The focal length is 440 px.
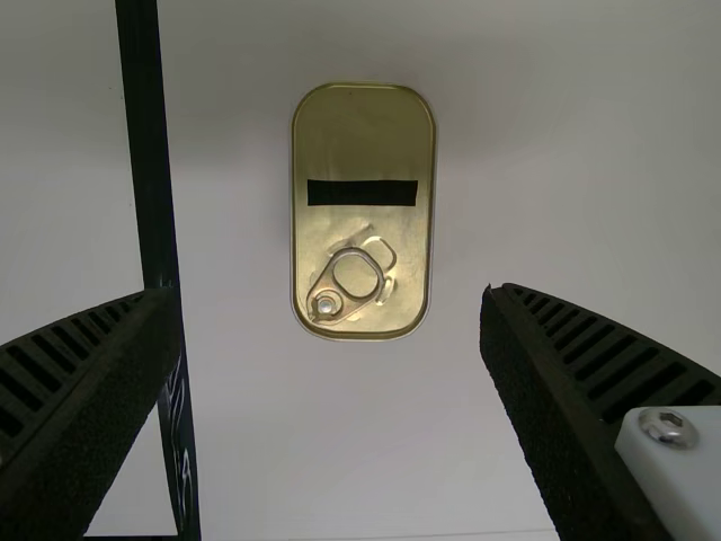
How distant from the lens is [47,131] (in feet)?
0.683

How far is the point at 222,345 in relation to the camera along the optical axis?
0.230m

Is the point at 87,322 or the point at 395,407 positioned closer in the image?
the point at 87,322

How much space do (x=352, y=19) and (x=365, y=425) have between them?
0.672ft

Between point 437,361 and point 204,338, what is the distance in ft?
0.403

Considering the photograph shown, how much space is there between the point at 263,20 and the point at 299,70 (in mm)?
27

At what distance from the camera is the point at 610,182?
22.4cm

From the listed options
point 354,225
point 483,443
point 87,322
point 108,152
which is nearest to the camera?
point 87,322

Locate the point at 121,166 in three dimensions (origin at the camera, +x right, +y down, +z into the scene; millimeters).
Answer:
(-116, -50, 212)

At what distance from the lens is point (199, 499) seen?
0.246 meters

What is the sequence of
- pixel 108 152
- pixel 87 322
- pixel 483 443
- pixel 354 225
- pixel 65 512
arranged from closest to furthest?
1. pixel 65 512
2. pixel 87 322
3. pixel 354 225
4. pixel 108 152
5. pixel 483 443

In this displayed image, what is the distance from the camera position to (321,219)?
17.7 cm

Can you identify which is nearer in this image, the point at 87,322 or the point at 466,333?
the point at 87,322

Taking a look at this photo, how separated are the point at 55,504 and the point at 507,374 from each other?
0.085m

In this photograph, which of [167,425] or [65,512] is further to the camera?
[167,425]

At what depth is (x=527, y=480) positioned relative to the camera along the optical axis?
9.89 inches

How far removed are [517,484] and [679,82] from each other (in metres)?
0.228

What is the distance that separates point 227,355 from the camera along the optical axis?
0.231 meters

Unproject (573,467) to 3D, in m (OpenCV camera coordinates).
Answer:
(0.032, 0.030, 0.067)

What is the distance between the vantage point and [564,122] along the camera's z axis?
217mm

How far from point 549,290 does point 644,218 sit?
0.061m

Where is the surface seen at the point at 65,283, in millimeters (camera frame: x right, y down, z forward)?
(-149, 7, 221)

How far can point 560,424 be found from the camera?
0.072 metres
